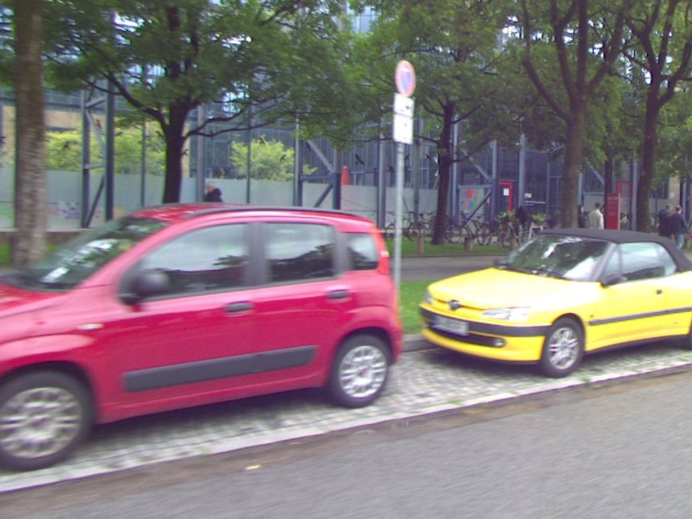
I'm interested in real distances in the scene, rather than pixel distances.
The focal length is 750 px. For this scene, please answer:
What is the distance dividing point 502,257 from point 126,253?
16.0 ft

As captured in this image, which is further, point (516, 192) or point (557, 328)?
point (516, 192)

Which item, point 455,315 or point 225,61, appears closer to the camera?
point 455,315

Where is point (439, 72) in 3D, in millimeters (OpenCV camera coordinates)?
(2208, -4216, 17233)

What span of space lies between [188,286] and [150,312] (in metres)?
1.11

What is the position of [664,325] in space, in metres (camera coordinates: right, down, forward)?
(3.56, 0.72, 7.99)

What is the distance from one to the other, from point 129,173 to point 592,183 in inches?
956

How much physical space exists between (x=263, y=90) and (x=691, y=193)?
30016 mm

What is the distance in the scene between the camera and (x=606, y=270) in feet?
24.2

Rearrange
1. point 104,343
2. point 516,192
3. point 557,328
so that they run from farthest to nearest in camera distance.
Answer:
point 516,192 > point 557,328 > point 104,343

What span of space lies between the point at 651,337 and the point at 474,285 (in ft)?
7.18

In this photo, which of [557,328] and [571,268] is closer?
[557,328]

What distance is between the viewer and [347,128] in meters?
20.2

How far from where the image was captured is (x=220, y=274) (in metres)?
6.07

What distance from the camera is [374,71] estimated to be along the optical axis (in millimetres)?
21333

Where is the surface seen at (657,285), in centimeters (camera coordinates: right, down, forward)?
(341, 28, 780)

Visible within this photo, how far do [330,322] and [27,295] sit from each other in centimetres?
203

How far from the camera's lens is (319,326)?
18.7ft

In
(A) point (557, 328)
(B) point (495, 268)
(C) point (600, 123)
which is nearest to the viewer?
(A) point (557, 328)

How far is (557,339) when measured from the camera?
22.9 ft

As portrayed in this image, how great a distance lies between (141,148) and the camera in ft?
88.5

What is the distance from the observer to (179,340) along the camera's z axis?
5122 millimetres

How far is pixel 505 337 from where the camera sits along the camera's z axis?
6866 mm
